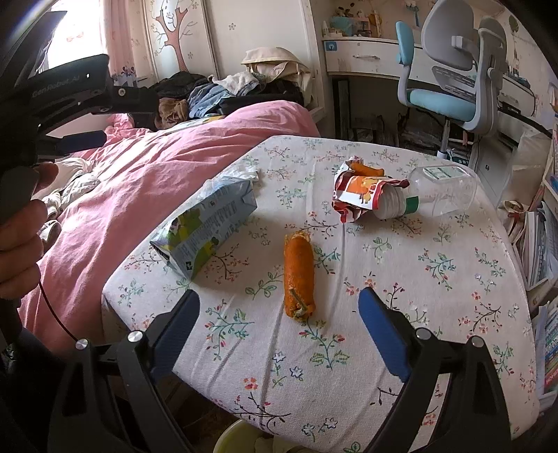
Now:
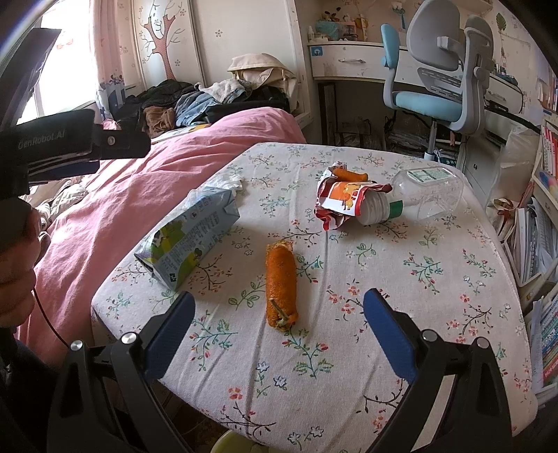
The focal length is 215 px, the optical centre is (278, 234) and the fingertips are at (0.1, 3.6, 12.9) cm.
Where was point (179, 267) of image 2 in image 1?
[195, 256]
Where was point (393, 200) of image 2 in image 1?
[410, 196]
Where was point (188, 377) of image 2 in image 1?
[202, 366]
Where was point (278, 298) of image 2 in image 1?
[296, 288]
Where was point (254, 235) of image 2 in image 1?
[271, 225]
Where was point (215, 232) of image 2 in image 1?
[232, 221]
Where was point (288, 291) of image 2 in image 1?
[306, 282]
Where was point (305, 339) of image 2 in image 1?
[322, 330]
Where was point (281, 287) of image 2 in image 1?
[299, 278]
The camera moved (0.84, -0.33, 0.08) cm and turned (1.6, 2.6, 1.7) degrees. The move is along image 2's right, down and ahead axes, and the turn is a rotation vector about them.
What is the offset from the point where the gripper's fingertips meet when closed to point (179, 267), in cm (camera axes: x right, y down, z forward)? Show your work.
Match in image 1: (195, 256)
Lens distortion: small
With the camera's turn undone = (195, 256) rotated by (-1.6, -2.6, -1.7) degrees = (184, 265)
Parallax in x = 184 - 179 = 5 px, too small to triangulate
Depth: about 19.5 cm
Right of the camera: about -9.9 cm
Down from the camera: about 3.3 cm
Offset = (right, down, depth) - fingertips = (-9.9, 3.3, 19.5) - (0.1, 3.6, 12.9) = (-10.0, -0.3, 6.6) cm
Would the fingertips close on that exact spot? no
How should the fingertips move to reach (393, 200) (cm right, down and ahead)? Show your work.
Match in image 1: (410, 196)
Lens distortion: too large to triangulate
Depth: about 20.2 cm
Right of the camera: about 12.1 cm
Down from the camera: about -3.5 cm
Offset = (right, down, depth) - fingertips = (12.1, -3.5, 20.2) - (0.1, 3.6, 12.9) = (12.0, -7.1, 7.3) cm
Would the fingertips close on that exact spot? no
